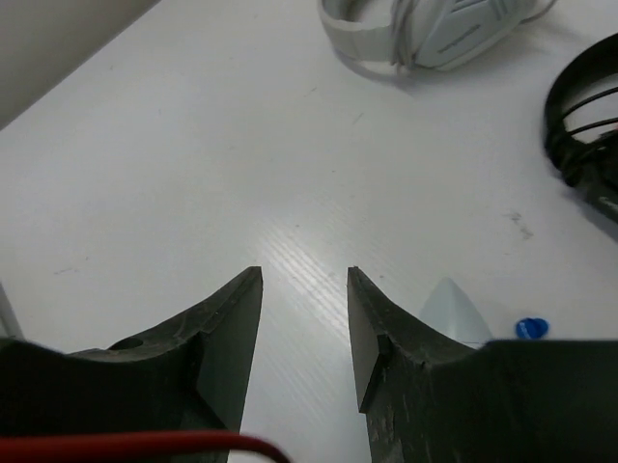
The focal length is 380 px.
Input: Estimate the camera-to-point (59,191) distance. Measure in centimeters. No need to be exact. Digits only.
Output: 42
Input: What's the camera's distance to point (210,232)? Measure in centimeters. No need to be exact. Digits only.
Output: 36
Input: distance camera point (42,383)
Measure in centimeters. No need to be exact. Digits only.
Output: 4
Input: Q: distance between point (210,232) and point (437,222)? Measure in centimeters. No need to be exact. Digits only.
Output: 20
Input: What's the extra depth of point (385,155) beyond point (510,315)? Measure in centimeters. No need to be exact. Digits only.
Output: 7
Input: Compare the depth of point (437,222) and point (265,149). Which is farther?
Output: point (265,149)
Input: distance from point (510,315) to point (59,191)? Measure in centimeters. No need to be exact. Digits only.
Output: 47
